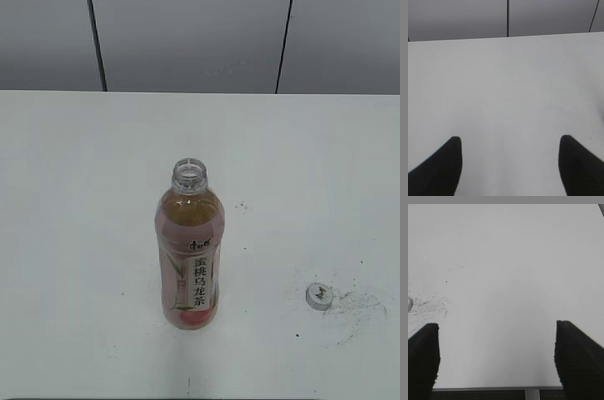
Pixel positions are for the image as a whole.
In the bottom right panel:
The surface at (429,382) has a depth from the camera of 105 millimetres.
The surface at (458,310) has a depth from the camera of 390 millimetres.
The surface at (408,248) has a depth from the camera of 465 millimetres.
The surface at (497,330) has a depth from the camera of 373 millimetres.
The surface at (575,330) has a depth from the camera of 106 millimetres.
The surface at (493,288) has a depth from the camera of 417 millimetres.
